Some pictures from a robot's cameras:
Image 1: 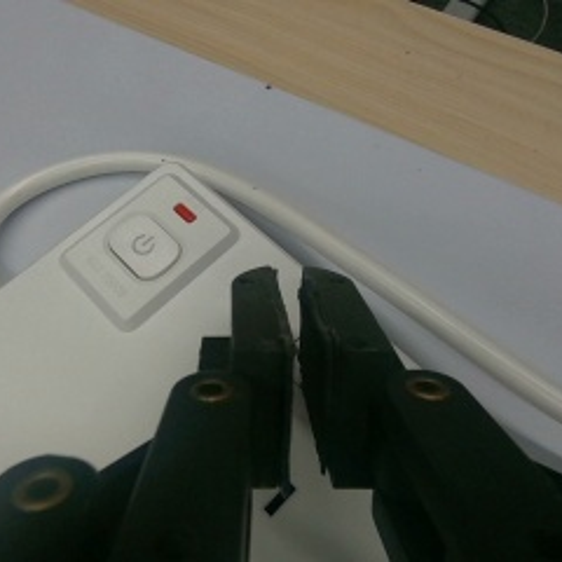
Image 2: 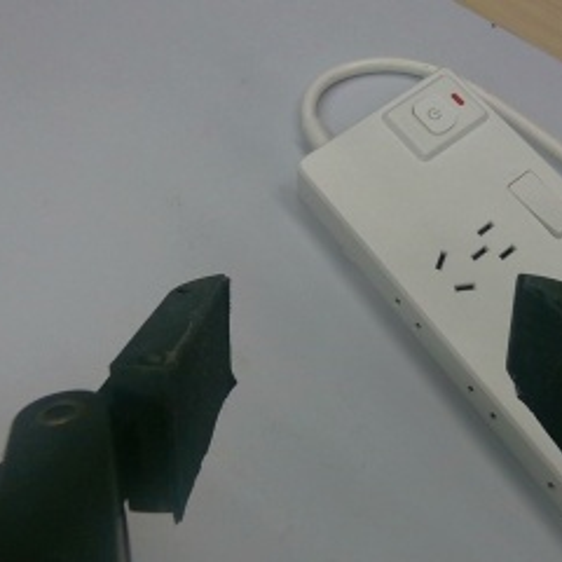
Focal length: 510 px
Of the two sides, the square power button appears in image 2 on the right.
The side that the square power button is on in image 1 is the left.
